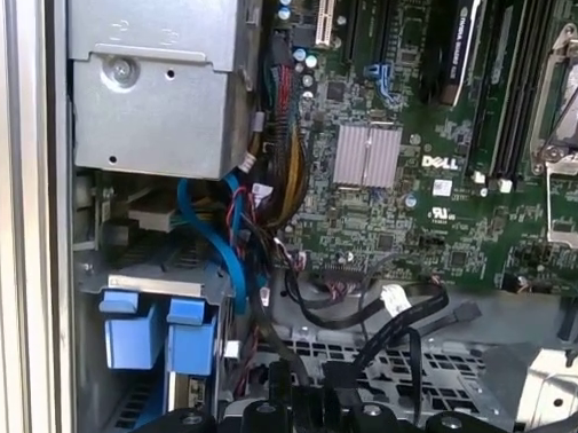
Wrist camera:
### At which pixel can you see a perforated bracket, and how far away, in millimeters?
column 441, row 376, 336 millimeters

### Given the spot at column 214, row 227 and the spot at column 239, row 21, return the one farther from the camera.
spot at column 214, row 227

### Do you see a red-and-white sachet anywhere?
No

